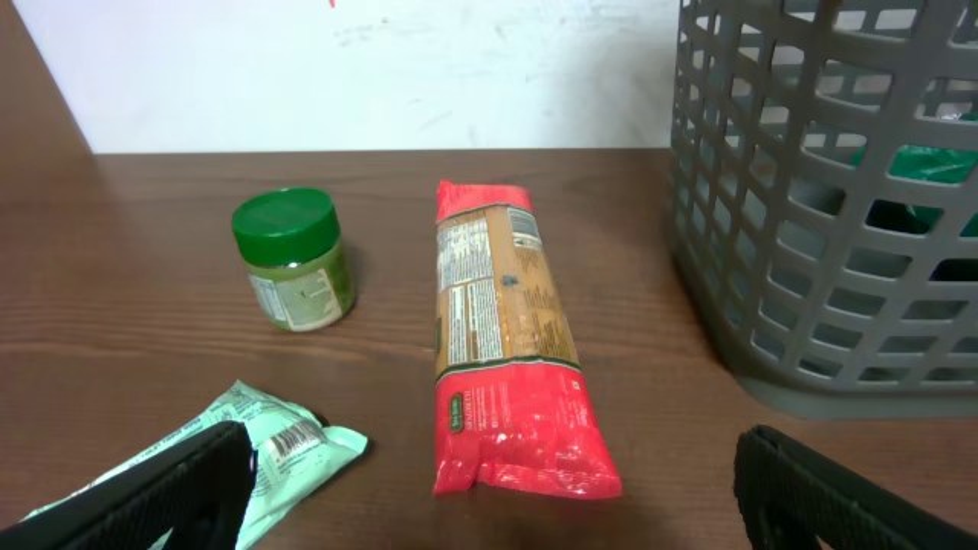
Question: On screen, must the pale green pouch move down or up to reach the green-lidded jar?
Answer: up

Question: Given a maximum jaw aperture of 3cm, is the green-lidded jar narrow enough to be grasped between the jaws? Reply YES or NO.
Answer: NO

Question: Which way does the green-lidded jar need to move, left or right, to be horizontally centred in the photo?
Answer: right

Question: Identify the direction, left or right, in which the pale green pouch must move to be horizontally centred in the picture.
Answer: right

